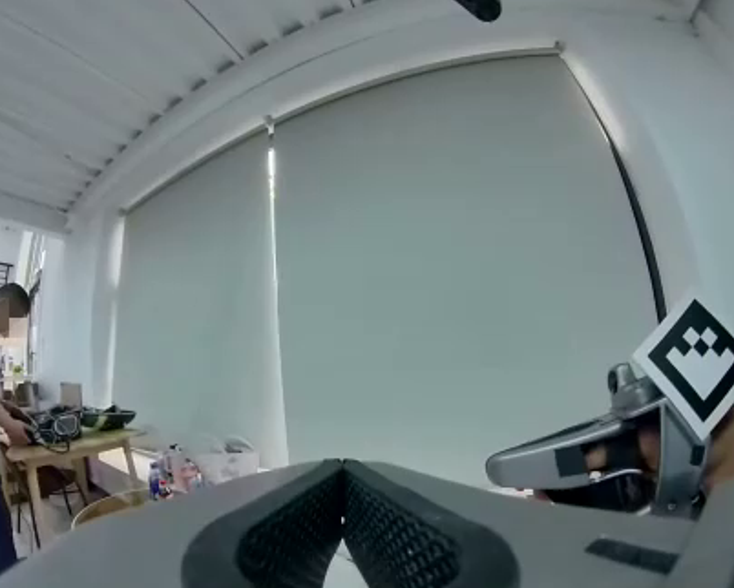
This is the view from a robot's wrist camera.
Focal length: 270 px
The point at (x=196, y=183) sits 1.71 meters from the camera.
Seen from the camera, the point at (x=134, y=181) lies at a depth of 1.79 meters.
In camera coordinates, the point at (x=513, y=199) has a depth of 1.09 meters.
